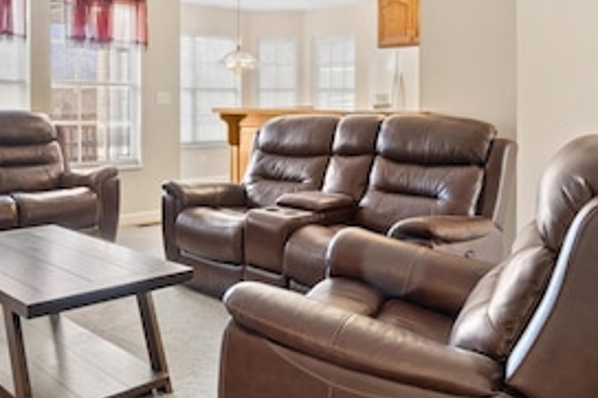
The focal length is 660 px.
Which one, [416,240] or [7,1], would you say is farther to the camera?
[7,1]

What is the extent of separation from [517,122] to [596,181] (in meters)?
2.39

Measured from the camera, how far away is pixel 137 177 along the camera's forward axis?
6.39 metres

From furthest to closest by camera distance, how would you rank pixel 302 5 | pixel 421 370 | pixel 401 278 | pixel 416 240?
pixel 302 5
pixel 416 240
pixel 401 278
pixel 421 370

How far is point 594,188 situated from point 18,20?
505 cm

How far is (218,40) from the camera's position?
9.48 meters

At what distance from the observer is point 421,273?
2.47m

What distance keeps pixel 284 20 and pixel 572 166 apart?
868 centimetres

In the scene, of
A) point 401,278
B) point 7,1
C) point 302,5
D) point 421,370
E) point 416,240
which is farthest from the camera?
point 302,5

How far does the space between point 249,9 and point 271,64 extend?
0.90 metres

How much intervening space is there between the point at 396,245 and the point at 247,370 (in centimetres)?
102

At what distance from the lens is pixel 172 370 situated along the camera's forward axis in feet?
9.61

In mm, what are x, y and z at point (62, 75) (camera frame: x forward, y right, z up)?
(5798, -2169, 1128)

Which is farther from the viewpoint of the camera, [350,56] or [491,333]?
[350,56]

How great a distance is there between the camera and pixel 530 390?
151 cm

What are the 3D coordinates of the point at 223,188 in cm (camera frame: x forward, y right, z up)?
(436, -51, 9)

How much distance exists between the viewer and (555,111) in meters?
3.85

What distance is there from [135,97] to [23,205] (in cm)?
219

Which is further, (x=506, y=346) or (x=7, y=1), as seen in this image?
(x=7, y=1)

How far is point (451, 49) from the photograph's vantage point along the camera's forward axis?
4.09 metres

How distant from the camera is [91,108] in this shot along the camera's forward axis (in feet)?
20.0

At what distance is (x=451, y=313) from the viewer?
2390 mm

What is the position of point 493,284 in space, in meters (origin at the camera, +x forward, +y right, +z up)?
(2.00, 0.54, -0.23)
